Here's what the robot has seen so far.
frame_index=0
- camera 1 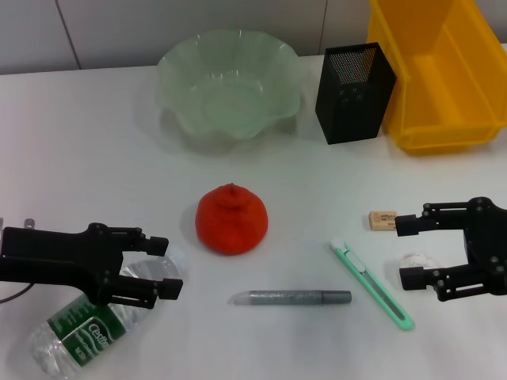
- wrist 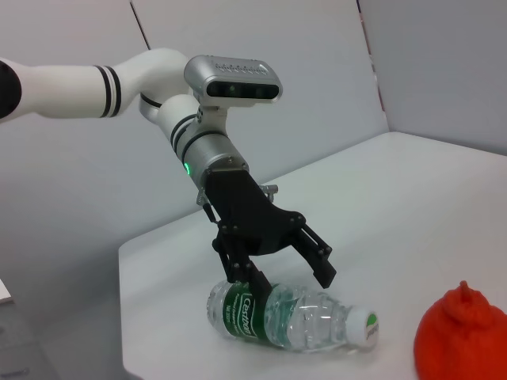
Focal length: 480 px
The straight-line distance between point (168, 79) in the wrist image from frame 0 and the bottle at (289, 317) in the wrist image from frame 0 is 29 centimeters.
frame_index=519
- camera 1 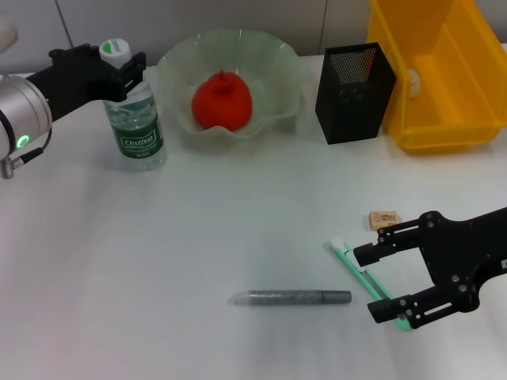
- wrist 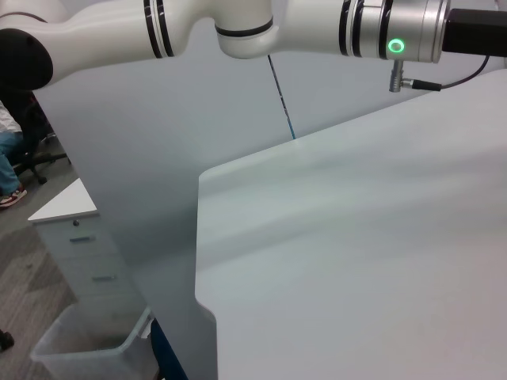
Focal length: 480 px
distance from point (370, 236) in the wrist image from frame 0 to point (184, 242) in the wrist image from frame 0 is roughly 32 centimeters
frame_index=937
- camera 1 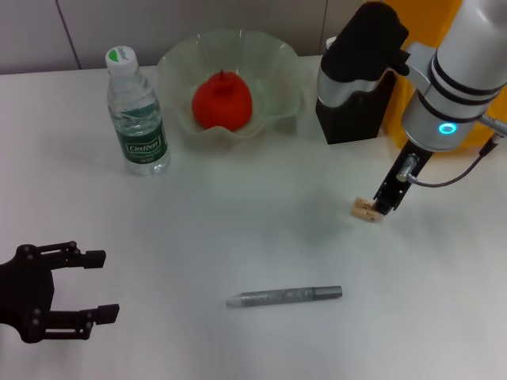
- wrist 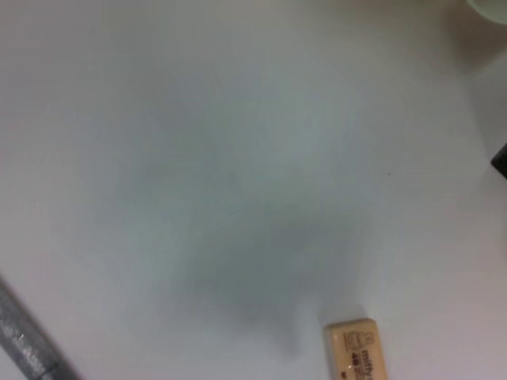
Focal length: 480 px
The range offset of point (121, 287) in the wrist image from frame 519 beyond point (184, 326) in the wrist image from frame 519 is 63 centimeters.
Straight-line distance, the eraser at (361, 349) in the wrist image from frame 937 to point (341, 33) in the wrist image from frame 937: 15 centimeters.
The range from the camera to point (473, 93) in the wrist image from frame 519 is 81 centimeters.
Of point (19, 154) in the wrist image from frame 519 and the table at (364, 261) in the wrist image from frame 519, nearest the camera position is the table at (364, 261) in the wrist image from frame 519.
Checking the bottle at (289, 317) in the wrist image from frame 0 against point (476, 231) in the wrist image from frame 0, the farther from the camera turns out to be point (476, 231) in the wrist image from frame 0.
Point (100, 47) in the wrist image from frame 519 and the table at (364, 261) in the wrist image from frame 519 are 34 centimeters apart.
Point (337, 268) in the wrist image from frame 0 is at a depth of 58 centimeters.
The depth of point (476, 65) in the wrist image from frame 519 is 86 centimeters.
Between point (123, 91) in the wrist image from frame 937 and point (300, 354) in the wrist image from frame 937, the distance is 15 centimeters.
